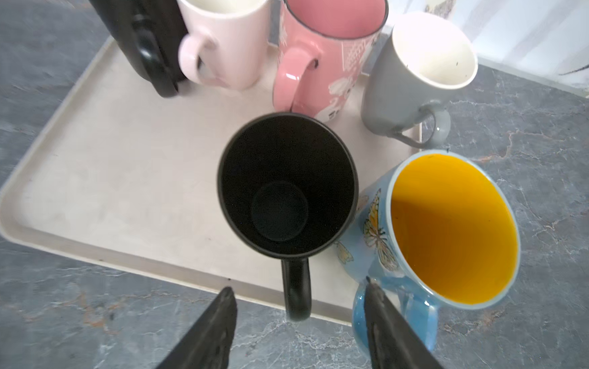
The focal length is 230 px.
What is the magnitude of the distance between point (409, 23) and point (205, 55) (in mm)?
186

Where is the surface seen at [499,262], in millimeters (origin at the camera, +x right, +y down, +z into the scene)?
(121, 43, 134)

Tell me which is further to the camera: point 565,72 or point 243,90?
point 565,72

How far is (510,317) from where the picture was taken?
0.787 ft

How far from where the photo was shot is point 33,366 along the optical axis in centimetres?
18.4

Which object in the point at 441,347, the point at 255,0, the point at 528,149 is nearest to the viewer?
the point at 255,0

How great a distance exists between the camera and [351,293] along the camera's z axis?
0.736 feet

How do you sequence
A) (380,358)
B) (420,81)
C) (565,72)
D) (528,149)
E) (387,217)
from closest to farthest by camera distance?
(380,358), (387,217), (420,81), (528,149), (565,72)

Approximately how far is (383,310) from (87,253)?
9.55 inches

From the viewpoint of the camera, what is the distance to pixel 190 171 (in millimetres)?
236

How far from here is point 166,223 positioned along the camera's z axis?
220 millimetres

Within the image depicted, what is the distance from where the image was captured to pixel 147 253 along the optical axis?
211 mm

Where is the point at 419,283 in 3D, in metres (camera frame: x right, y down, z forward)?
(0.065, 0.048, 0.120)

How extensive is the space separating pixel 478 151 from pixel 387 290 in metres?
0.26

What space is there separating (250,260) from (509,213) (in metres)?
0.20

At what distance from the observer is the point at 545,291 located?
0.830 feet

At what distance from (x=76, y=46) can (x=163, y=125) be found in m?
0.15

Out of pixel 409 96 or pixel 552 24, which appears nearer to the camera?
pixel 409 96

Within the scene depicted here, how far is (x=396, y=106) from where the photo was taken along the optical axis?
0.21m

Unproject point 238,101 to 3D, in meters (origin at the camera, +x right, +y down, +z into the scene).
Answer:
(-0.066, -0.093, 0.267)

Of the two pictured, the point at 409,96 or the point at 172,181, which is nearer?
the point at 409,96

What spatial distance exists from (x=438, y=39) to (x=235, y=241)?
26.5 cm

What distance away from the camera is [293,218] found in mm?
225
